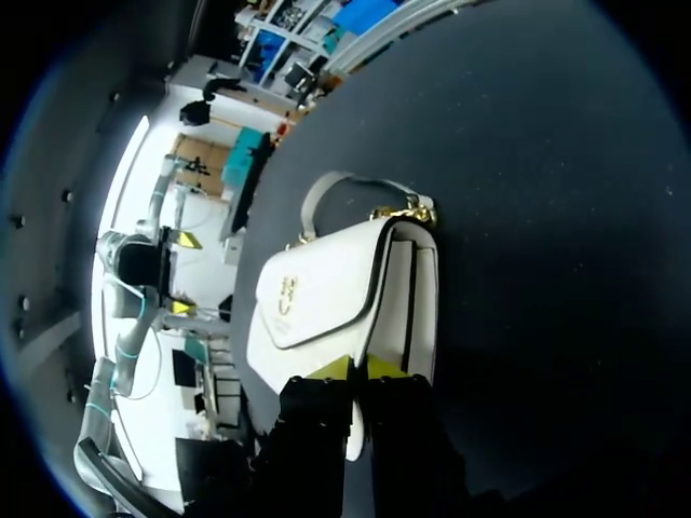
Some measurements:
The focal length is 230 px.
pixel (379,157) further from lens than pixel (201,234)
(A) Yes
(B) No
B
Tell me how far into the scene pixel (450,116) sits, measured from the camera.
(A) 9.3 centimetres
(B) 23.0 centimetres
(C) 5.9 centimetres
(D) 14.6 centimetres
D
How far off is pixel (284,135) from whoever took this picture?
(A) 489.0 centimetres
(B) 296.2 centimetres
B
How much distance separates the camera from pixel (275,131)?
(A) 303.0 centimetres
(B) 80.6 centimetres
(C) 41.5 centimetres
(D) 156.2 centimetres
A
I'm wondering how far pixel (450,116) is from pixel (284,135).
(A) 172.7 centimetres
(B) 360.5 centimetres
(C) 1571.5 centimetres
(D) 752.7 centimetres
B
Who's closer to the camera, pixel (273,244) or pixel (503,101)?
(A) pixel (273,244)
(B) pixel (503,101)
B
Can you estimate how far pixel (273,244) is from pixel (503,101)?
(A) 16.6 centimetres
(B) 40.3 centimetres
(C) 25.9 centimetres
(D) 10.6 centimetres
B
